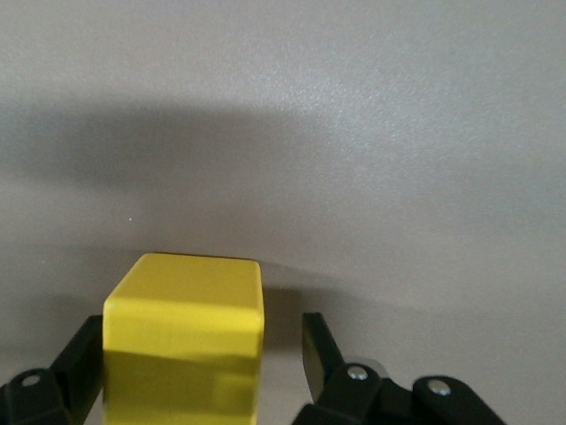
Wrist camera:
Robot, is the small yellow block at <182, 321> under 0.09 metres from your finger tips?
yes
